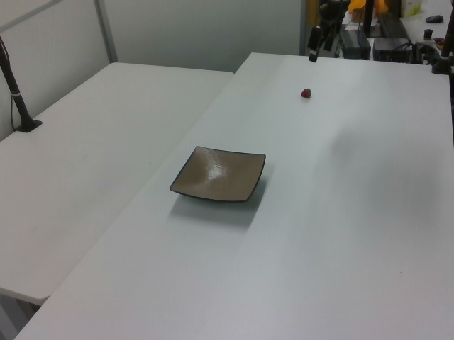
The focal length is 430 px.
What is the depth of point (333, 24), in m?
1.17
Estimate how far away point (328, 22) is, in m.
1.14
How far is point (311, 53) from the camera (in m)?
1.19
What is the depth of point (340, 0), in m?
1.08
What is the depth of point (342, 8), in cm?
111.0
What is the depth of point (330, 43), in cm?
124.6
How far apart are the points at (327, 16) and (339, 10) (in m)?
0.03
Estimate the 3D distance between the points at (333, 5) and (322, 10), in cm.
3.2
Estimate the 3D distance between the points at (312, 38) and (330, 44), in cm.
12.8
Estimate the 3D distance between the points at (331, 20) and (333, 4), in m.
0.04
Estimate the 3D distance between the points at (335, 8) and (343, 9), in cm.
2.3
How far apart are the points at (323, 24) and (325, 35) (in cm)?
3.3
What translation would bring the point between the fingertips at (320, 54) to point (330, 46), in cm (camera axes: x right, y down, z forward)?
3.2, -2.9, 1.5
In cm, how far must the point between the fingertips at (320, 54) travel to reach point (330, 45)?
4.6
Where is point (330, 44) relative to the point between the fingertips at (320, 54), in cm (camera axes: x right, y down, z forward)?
3.1, -3.2, 1.3
